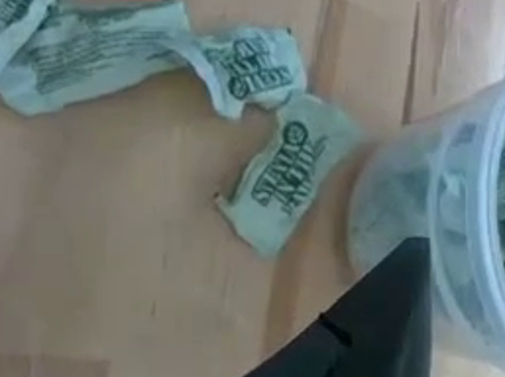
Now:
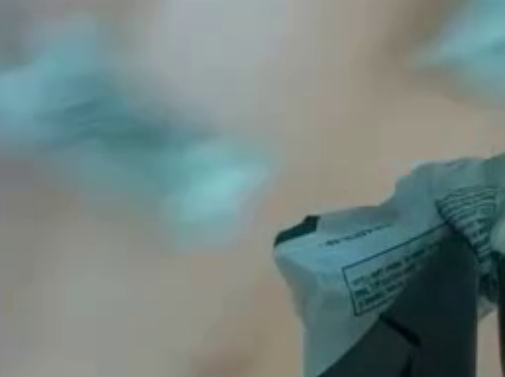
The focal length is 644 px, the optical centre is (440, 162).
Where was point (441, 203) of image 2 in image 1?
moved
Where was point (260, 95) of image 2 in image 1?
out of view
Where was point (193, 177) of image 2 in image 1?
out of view
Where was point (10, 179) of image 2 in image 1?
out of view
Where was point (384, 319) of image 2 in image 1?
on the gripper
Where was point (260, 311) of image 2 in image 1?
out of view
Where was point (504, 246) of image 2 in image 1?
on the gripper
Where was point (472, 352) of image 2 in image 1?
on the gripper
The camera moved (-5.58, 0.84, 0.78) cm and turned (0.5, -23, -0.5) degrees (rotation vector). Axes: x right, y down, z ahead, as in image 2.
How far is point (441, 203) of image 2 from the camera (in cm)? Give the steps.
In image 1: it moved, so can't triangulate
Depth by eye ~ 10.7 cm
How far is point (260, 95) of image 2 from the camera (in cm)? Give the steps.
In image 1: out of view, so can't triangulate
Depth by eye ~ 16.4 cm
